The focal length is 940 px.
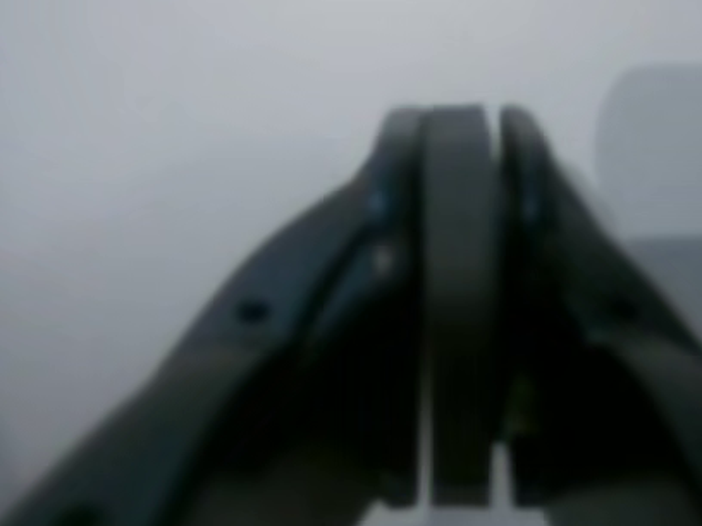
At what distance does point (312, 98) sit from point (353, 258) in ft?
0.218

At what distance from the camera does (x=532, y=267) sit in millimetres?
91

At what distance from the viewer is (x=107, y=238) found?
0.187 metres

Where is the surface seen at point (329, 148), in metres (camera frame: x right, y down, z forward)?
(-0.003, -0.019, 0.156)

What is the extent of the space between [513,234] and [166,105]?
0.297 ft

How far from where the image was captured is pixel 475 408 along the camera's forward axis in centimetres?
9.5

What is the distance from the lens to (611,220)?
0.452 ft

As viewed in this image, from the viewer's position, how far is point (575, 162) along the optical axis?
0.137m

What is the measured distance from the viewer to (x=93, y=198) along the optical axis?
185mm

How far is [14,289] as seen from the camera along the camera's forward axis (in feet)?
0.677

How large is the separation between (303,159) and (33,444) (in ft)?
0.356

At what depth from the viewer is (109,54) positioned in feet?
0.554

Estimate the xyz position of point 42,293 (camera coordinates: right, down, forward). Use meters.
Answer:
(-0.063, 0.006, 0.203)

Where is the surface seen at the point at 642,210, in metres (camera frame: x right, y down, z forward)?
(0.044, -0.008, 0.135)

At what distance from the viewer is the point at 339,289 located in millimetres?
90
